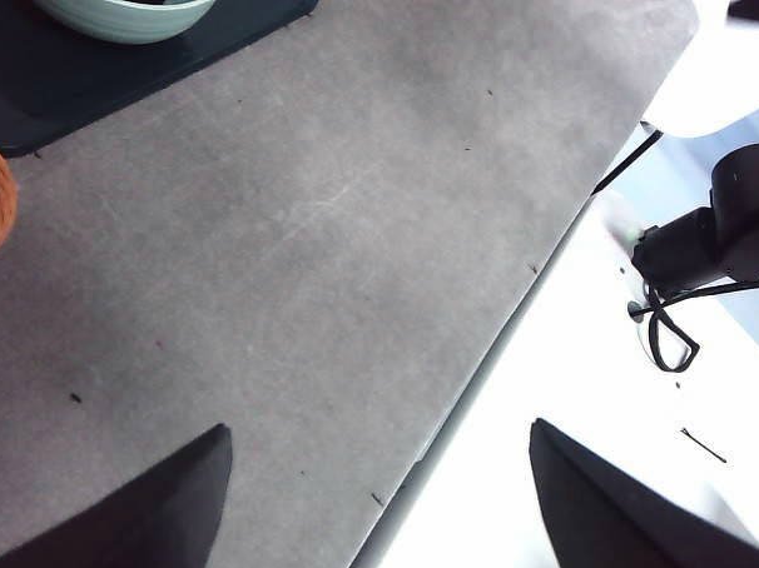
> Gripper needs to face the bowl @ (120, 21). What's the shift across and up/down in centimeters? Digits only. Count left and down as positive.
+12.9, -10.1
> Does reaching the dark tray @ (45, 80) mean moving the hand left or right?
left
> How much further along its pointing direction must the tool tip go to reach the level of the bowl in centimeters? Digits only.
20.4
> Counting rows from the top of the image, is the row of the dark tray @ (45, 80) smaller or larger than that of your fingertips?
smaller
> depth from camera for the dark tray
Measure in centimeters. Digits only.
29.1
